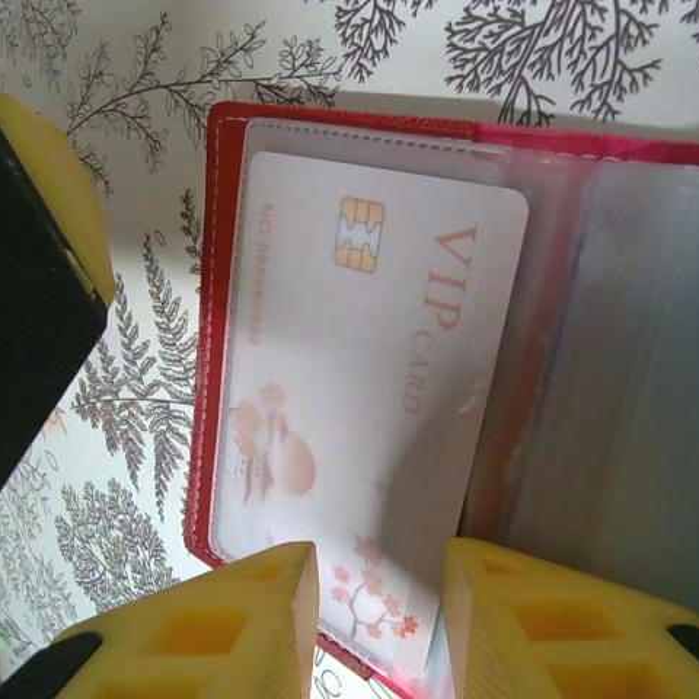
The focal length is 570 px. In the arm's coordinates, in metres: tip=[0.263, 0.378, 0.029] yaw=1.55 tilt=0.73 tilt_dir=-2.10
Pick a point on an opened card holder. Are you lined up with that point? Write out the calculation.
Opened card holder: at (214, 291)
Spot straight below the gripper: (428, 535)
Error right in the picture ≈ -0.054 m
Error up in the picture ≈ 0.045 m
Picture right, in the arm's axes = (cos(yaw), sin(yaw)) = (cos(1.55), sin(1.55)) = (0.021, 1.000)
Picture up, in the arm's axes = (-sin(yaw), cos(yaw)) = (-1.000, 0.021)
Move = error right × picture right + error up × picture up = -0.054 × (0.021, 1.000) + 0.045 × (-1.000, 0.021) = (-0.046, -0.053) m
Target = tip + move = (0.263, 0.378) + (-0.046, -0.053) = (0.217, 0.325) m
Distance to move = √((-0.046)² + (-0.053)²) = 0.070 m
Lined up (within 0.02 m)? 0.070 ≥ 0.02, so no
